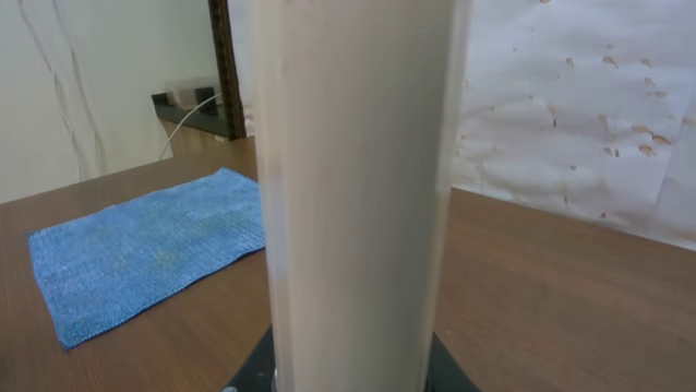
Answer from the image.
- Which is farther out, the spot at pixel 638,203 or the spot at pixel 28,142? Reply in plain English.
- the spot at pixel 28,142
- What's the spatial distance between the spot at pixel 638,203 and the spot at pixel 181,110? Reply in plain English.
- The distance is about 138.9 centimetres.
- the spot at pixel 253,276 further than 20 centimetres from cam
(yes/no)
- yes
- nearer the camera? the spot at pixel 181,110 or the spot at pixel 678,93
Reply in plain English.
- The spot at pixel 678,93, by the look of it.
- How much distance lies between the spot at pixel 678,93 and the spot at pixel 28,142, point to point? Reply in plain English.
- roughly 171.5 centimetres
